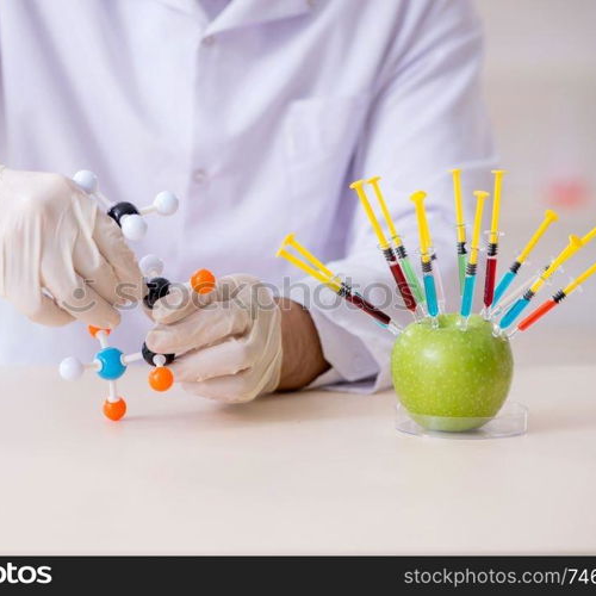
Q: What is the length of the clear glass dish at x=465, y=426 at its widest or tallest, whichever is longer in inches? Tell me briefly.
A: Along its longest axis, the clear glass dish at x=465, y=426 measures 4 inches.
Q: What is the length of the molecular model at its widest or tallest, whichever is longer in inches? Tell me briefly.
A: Along its longest axis, the molecular model measures 6 inches.
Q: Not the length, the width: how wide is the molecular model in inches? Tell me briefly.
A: The width across the molecular model works out to 3 inches.
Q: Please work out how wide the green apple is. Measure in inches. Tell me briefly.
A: Edge to edge, the green apple spans 3 inches.
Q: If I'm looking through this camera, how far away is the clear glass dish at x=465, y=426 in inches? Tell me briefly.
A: The clear glass dish at x=465, y=426 lies at roughly 37 inches from the camera.
